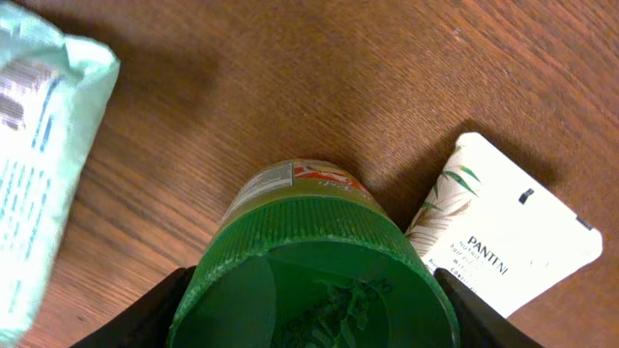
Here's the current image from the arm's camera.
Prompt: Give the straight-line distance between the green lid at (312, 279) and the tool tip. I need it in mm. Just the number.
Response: 12

